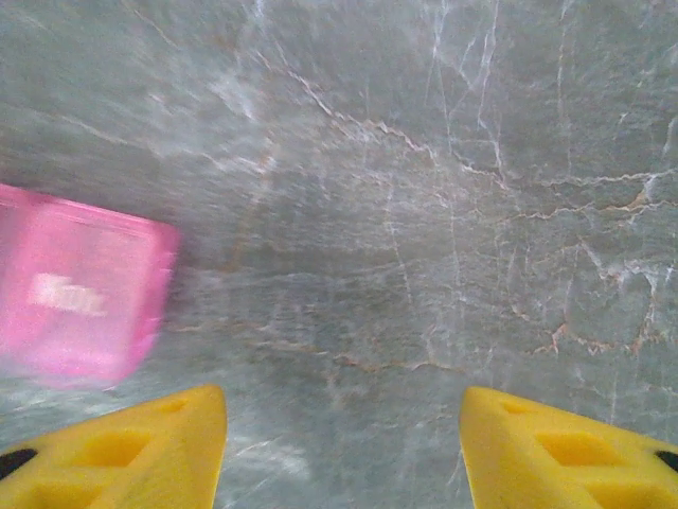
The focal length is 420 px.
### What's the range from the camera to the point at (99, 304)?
Looks like 9.7 cm.

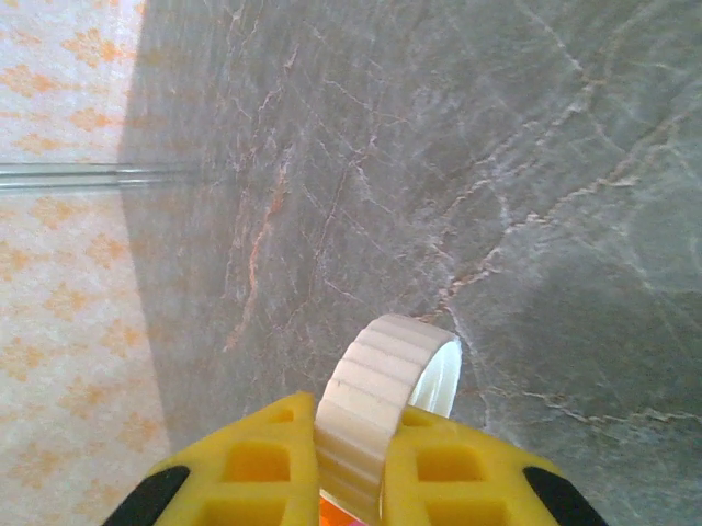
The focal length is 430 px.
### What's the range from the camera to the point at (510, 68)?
Looks like 10.5 cm.

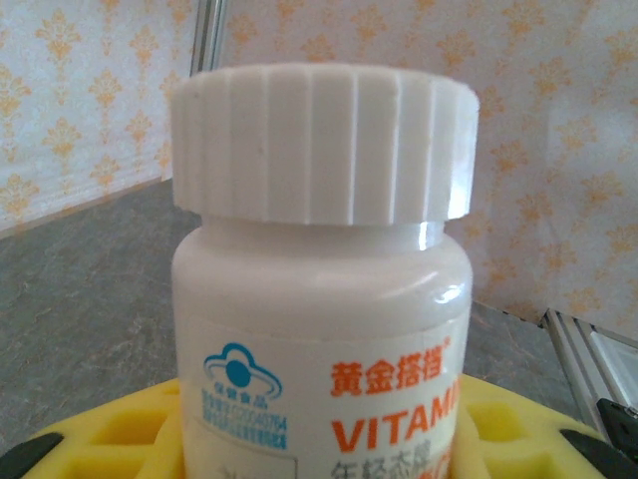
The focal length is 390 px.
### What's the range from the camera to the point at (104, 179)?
Looks like 60.9 cm.

